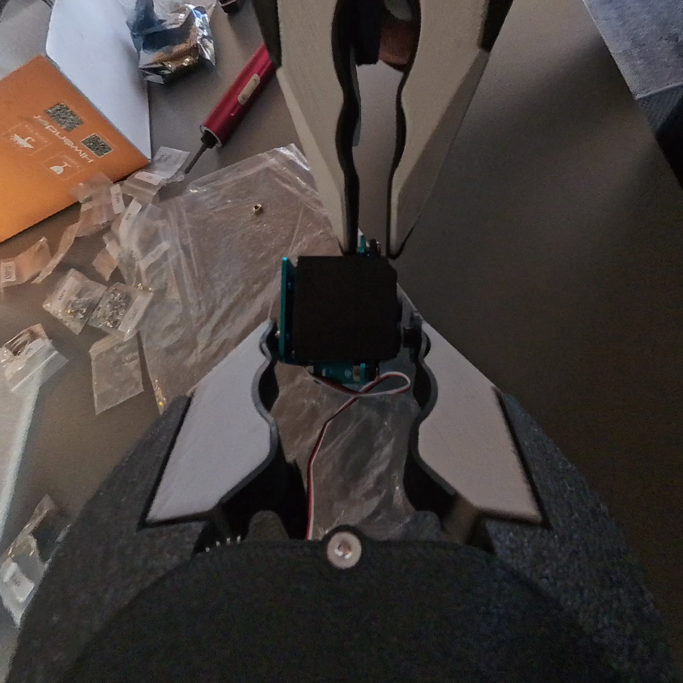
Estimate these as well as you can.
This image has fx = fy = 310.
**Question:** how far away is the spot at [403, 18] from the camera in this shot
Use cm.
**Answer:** 13.5

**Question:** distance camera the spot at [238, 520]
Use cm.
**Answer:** 6.5

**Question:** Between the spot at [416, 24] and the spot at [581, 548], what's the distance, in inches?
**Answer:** 5.7

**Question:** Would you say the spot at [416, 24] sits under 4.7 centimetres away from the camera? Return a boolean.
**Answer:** False

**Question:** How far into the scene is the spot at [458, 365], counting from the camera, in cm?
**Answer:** 10.2

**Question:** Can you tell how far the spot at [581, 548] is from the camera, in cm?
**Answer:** 5.3

